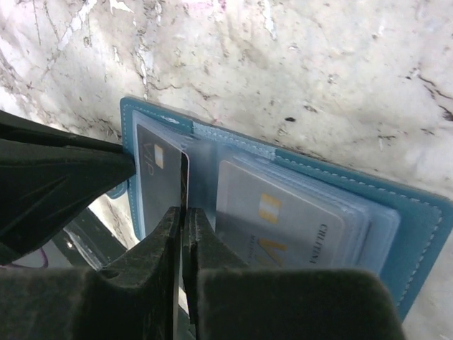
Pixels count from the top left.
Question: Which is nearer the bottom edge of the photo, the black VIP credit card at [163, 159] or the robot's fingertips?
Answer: the robot's fingertips

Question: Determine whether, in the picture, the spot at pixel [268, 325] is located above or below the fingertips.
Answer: below

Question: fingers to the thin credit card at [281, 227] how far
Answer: 5.1cm

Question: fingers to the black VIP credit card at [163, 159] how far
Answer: 2.9cm

